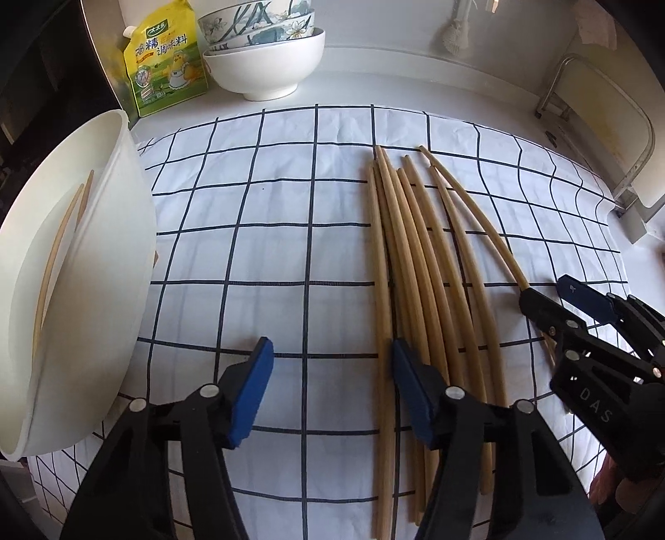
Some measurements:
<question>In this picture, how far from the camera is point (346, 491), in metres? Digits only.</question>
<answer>0.09</answer>
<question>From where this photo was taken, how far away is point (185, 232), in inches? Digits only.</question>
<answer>6</answer>
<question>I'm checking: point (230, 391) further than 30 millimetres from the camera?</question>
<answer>yes</answer>
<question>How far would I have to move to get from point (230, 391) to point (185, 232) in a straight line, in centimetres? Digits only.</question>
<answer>12</answer>
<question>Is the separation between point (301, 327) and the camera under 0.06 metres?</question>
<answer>no</answer>
